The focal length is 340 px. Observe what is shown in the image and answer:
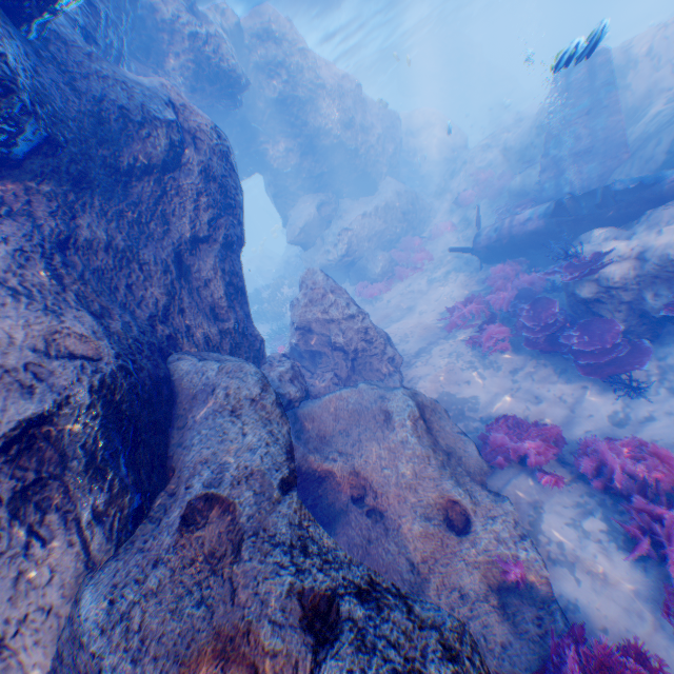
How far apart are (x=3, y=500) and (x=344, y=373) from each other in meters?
7.30

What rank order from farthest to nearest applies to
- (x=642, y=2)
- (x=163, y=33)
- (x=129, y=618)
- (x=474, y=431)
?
(x=642, y=2)
(x=163, y=33)
(x=474, y=431)
(x=129, y=618)

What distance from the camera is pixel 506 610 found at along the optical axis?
4395 millimetres

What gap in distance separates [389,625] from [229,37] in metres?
17.2

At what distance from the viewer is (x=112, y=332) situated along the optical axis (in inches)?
167

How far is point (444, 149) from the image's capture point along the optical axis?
25453 millimetres

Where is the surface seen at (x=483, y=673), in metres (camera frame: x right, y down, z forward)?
(0.99, 2.26, 2.26)

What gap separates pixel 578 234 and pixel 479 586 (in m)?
9.80

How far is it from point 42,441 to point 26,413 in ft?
1.00

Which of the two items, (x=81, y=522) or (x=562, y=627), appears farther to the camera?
(x=562, y=627)

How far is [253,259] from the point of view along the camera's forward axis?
3712 cm

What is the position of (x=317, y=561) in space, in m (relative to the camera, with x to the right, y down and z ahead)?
(-0.17, 1.94, 2.91)

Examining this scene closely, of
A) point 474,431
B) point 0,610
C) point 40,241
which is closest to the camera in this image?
point 0,610

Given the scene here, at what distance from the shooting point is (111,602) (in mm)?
2762

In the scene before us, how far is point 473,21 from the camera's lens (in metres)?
51.3

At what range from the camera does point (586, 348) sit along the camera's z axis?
7.38 meters

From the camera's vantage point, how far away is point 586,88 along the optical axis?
37.5ft

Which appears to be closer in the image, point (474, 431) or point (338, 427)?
point (338, 427)

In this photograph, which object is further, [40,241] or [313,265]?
[313,265]

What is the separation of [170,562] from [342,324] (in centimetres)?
720

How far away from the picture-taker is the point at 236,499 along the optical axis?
352 cm

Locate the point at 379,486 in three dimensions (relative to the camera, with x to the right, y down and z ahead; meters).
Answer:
(0.73, 2.54, 5.74)

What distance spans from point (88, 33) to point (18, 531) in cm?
861
